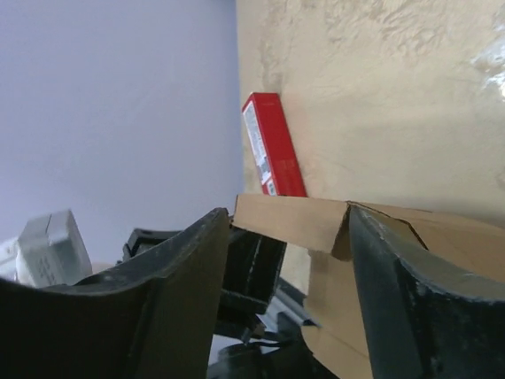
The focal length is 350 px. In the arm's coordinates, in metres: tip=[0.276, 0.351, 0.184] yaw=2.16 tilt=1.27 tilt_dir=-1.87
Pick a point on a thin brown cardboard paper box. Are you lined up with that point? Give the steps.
Thin brown cardboard paper box: pixel (310, 223)
Going straight down, the gripper lands at: (335, 211)
Error right in the picture ≈ -0.018 m
Error up in the picture ≈ -0.007 m
Picture right, in the arm's axes = (cos(yaw), sin(yaw)) = (cos(2.16), sin(2.16)) = (-0.556, 0.831)
Picture up, in the arm's axes = (-sin(yaw), cos(yaw)) = (-0.831, -0.556)
Move = error right × picture right + error up × picture up = -0.018 × (-0.556, 0.831) + (-0.007) × (-0.831, -0.556) = (0.016, -0.011) m
Goal = tip + move = (0.276, 0.351) + (0.016, -0.011) = (0.292, 0.340) m
Length of the move = √(0.016² + (-0.011)²) = 0.019 m
Lined up (within 0.02 m)? 0.019 < 0.02, so yes
